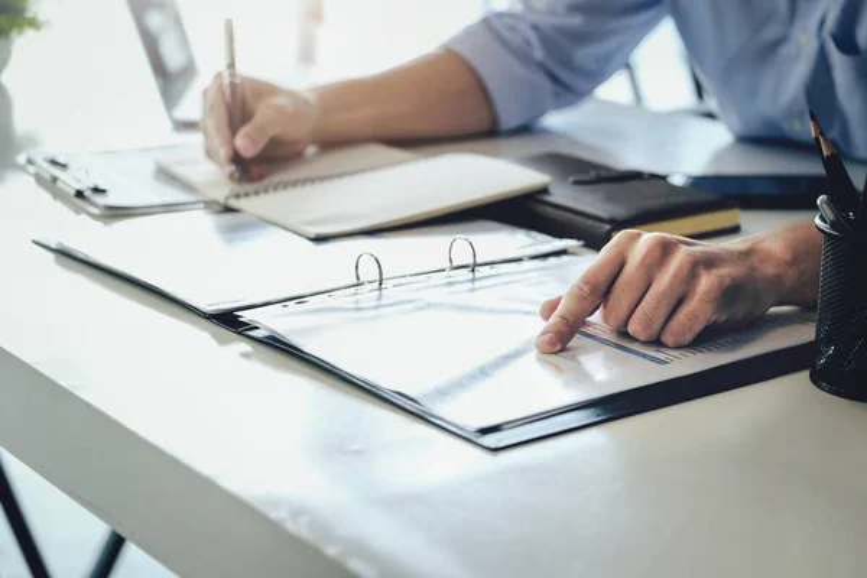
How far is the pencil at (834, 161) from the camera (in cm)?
119.5
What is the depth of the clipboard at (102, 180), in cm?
159.7
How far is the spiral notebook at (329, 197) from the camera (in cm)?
155.8
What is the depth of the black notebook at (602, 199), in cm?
150.2
